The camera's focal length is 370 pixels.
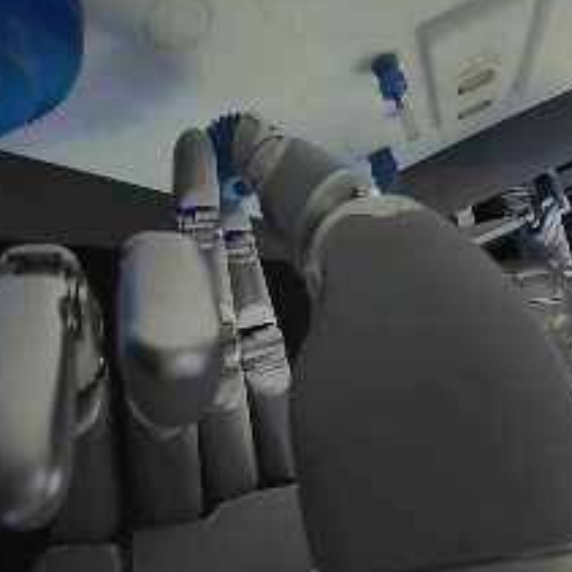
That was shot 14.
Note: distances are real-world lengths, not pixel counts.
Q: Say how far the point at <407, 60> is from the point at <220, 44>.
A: 9.7 cm
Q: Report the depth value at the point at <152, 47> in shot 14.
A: 11.3 cm
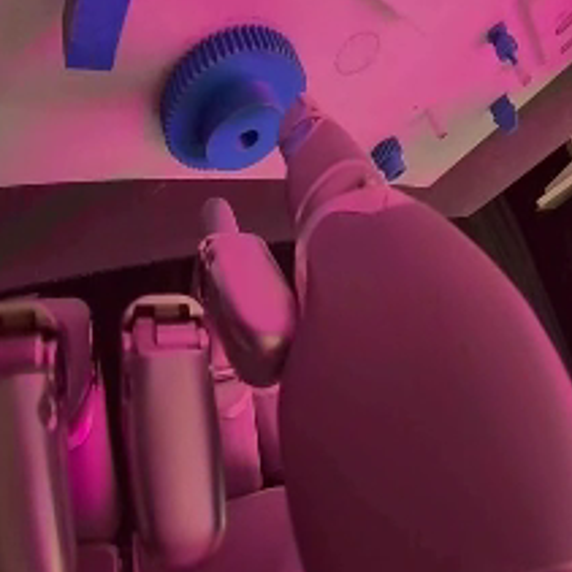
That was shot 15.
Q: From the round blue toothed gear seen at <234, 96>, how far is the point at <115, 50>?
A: 5.3 cm
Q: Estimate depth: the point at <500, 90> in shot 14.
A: 19.7 cm
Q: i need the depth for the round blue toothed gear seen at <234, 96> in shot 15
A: 12.1 cm
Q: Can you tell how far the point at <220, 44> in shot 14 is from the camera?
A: 12.3 cm
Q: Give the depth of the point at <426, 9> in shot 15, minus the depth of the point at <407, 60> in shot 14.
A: -3.6 cm
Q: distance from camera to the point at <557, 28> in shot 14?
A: 14.1 cm
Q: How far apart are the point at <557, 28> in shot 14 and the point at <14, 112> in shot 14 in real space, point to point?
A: 23.9 cm
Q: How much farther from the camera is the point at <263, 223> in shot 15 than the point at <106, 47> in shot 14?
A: 18.6 cm
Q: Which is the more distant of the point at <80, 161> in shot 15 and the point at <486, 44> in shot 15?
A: the point at <486, 44> in shot 15
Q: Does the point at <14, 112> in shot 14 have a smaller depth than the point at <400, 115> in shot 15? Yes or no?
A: yes
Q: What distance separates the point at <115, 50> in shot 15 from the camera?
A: 7.4 cm
